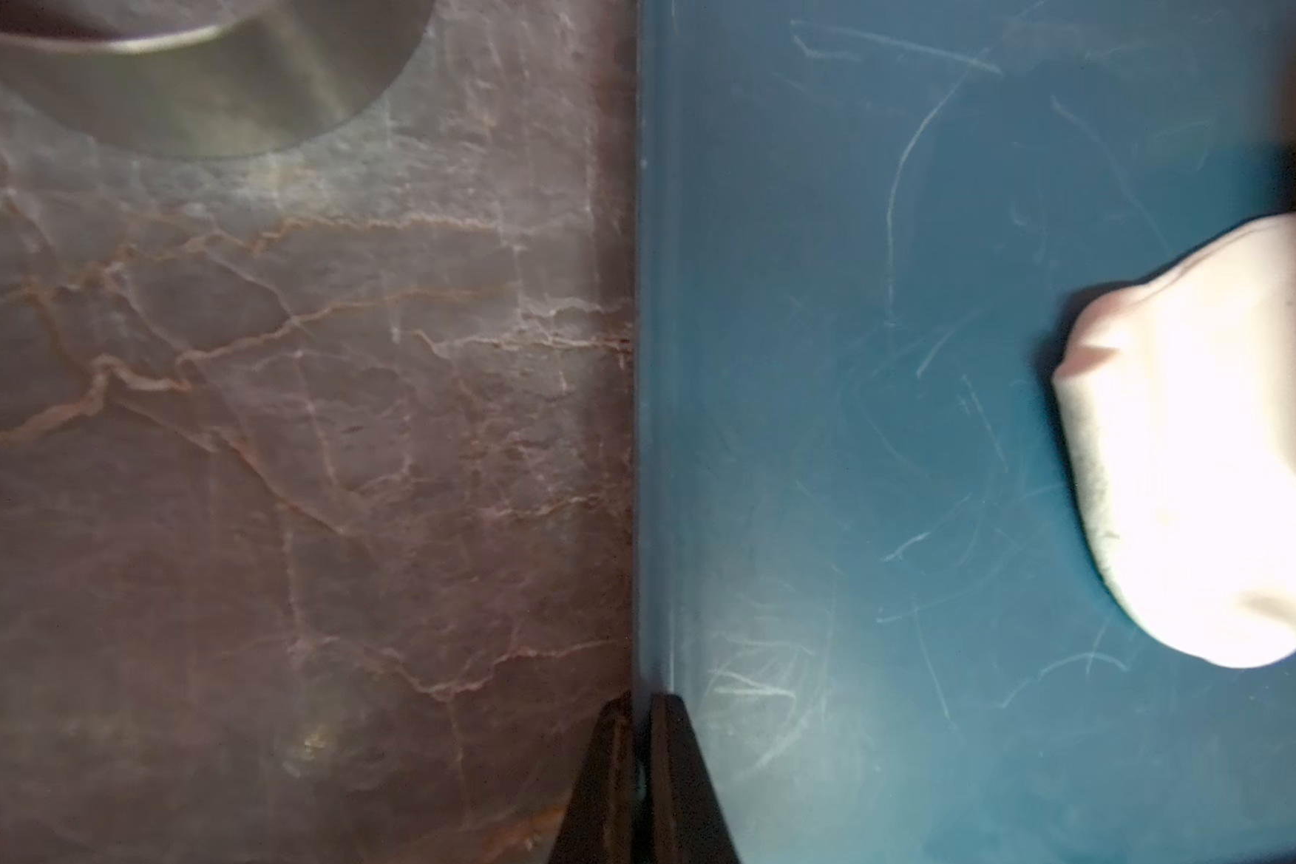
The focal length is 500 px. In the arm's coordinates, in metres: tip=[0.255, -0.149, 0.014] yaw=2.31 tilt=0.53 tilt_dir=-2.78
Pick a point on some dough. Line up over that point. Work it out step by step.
Dough: at (1187, 380)
Spot straight below the gripper: (641, 717)
Offset right in the image: about 0.120 m
Offset up in the image: about 0.061 m
Image right, in the arm's axes = (cos(yaw), sin(yaw)) = (cos(2.31), sin(2.31)) = (-0.674, 0.739)
Image up, in the arm's axes = (-sin(yaw), cos(yaw)) = (-0.739, -0.674)
Move = offset right * image right + offset up * image up = 0.120 * (-0.674, 0.739) + 0.061 * (-0.739, -0.674) = (-0.126, 0.048) m
Goal = tip + move = (0.255, -0.149) + (-0.126, 0.048) = (0.129, -0.101) m
Distance to move = sqrt((-0.126)^2 + 0.048^2) = 0.135 m
Lined up to begin with (within 0.02 m)? 0.135 >= 0.02, so no
